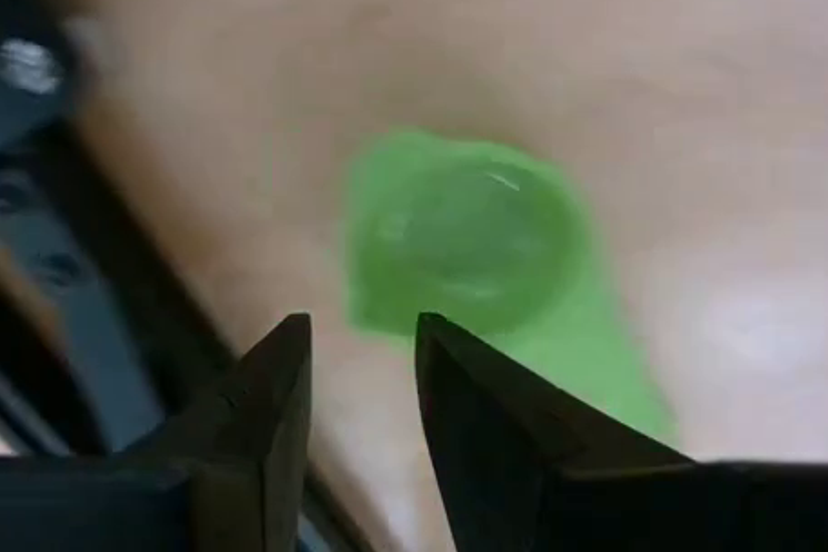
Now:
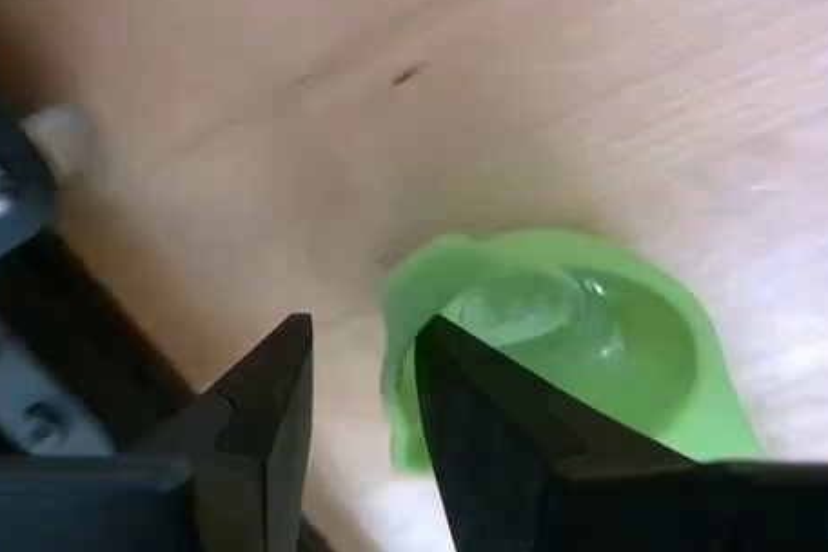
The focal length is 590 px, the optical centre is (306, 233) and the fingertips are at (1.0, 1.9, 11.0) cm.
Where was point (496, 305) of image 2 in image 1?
[436, 195]
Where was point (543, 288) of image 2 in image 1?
[472, 184]
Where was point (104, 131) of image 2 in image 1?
[124, 41]
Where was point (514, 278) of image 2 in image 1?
[453, 174]
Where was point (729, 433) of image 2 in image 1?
[604, 329]
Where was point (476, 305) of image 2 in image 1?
[421, 194]
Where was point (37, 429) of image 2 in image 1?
[54, 276]
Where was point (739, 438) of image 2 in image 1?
[613, 337]
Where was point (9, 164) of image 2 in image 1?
[49, 47]
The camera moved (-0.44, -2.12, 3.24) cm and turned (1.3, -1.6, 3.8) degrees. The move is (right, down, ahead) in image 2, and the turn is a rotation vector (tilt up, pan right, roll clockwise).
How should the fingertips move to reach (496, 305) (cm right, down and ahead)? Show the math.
Match in image 1: (436, 195)
Lens distortion: small
Without the rotation = (436, 195) rotated by (-1.3, 1.6, -3.8) degrees = (451, 199)
Shift in y = 199 - 305 = -106 px
Pixels from centre = 199 - 233 = -34 px
Depth = (focal length × move down - pixels from centre × move ahead) / shift = (590 × (-2.12) - (-34) × 3.24) / (-106) = (-1250.8 - (-110.16)) / (-106) = -1140.64 / (-106) = 10.8 cm
Right of the camera = (x - centre x) × depth / focal length = (496 - 306) × 10.8 / 590 = 3.5 cm
Down from the camera = (y - centre y) × depth / focal length = (305 - 233) × 10.8 / 590 = 1.3 cm
From the fingertips = (right, down, depth) - fingertips = (3.5, 1.3, 10.8) - (1.0, 1.9, 11.0) = (2.5, -0.6, -0.2) cm
Between the fingers? maybe
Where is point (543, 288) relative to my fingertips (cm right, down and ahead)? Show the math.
Match in image 1: (472, 184)
Lens distortion: small
Without the rotation = (472, 184) rotated by (-1.3, 1.6, -3.8) degrees = (486, 186)
Shift in y = 186 - 288 = -102 px
Pixels from centre = 186 - 233 = -47 px
Depth = (focal length × move down - pixels from centre × move ahead) / shift = (590 × (-2.12) - (-47) × 3.24) / (-102) = (-1250.8 - (-152.28)) / (-102) = -1098.52 / (-102) = 10.8 cm
Right of the camera = (x - centre x) × depth / focal length = (543 - 306) × 10.8 / 590 = 4.3 cm
Down from the camera = (y - centre y) × depth / focal length = (288 - 233) × 10.8 / 590 = 1.0 cm
From the fingertips = (right, down, depth) - fingertips = (4.3, 1.0, 10.8) - (1.0, 1.9, 11.0) = (3.3, -0.9, -0.2) cm
Between the fingers? maybe
